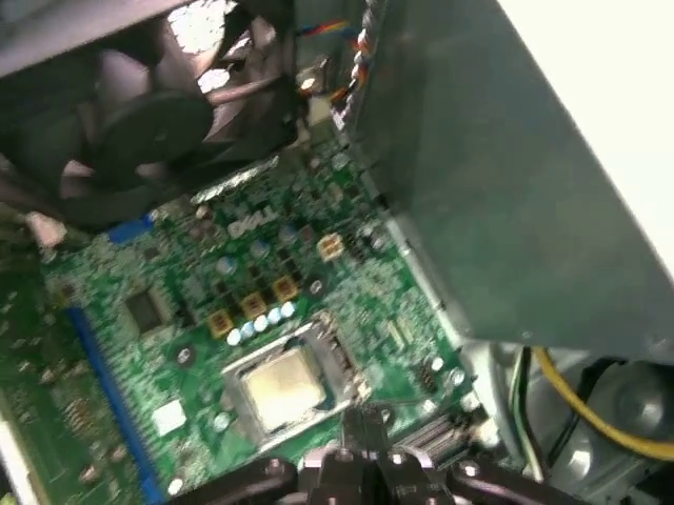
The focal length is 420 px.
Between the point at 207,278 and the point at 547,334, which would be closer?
the point at 547,334

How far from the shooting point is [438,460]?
214 millimetres

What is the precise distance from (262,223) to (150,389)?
102 mm

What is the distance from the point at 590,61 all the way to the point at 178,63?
0.352 feet

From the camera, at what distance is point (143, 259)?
217mm

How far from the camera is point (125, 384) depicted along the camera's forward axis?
207 millimetres

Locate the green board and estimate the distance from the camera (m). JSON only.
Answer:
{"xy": [180, 274], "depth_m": 0.217}

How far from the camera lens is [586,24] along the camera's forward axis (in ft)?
0.306

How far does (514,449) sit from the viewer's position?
0.725 feet

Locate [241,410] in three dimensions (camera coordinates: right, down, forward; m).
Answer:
(-0.048, 0.076, 0.207)

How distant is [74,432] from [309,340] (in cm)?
10.6

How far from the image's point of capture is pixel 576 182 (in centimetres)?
9.8

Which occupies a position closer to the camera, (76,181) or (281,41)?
(281,41)

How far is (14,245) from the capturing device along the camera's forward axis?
0.184m

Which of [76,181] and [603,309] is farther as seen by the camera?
[76,181]

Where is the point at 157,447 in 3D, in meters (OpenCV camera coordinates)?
(-0.089, 0.094, 0.203)

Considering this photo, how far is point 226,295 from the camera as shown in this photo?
0.712 feet

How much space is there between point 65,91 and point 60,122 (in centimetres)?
1.5
